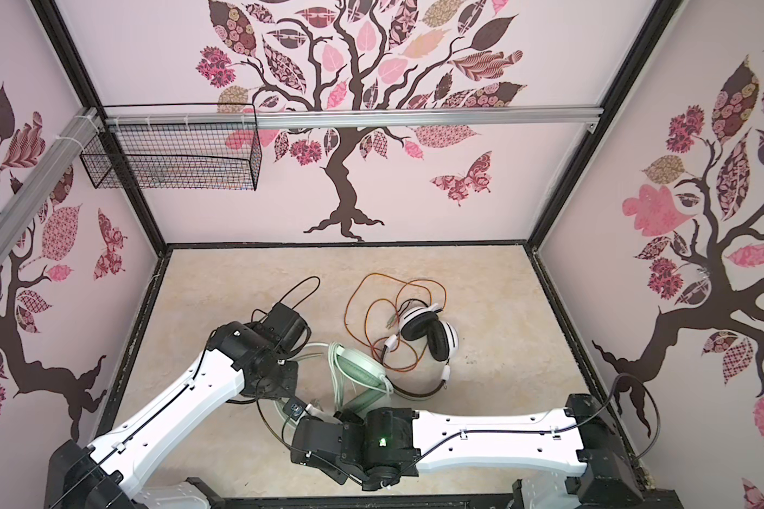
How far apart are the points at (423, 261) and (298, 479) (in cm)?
69.8
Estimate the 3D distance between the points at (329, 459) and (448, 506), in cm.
41.7
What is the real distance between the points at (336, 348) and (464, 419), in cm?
33.3
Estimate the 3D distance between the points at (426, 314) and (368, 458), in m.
0.543
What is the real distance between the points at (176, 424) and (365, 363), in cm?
37.0
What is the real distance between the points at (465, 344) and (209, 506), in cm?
69.0
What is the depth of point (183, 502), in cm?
58.4
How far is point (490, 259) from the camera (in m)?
1.211
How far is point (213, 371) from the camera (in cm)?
50.2
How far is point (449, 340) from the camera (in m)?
0.919
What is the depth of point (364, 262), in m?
1.205
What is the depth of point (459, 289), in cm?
112.7
